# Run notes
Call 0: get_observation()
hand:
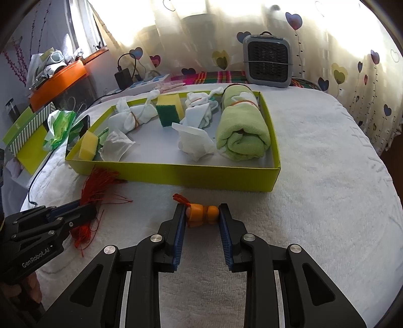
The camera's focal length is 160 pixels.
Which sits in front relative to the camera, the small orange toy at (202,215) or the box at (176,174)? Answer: The small orange toy
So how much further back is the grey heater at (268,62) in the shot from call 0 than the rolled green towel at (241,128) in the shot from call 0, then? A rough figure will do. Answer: 14 cm
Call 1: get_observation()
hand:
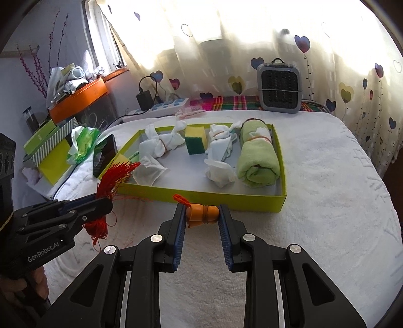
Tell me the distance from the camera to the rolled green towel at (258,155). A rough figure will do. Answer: 17 cm
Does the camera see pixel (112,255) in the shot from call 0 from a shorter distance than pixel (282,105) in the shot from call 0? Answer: Yep
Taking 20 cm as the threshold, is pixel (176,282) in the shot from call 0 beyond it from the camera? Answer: Nope
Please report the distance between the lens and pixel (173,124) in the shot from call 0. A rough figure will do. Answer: 14 cm
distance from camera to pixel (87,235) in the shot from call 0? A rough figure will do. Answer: 12 cm
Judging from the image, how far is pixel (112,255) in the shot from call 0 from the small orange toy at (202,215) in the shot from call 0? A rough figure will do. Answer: 7 cm
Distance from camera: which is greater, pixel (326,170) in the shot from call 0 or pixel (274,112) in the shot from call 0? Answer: Pixel (274,112) in the shot from call 0
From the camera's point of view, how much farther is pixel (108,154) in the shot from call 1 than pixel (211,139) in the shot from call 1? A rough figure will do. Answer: 8 cm
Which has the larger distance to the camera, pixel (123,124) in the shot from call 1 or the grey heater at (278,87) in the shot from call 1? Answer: Pixel (123,124) in the shot from call 1
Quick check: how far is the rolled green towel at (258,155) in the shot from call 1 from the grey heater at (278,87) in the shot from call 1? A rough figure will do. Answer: 27 cm
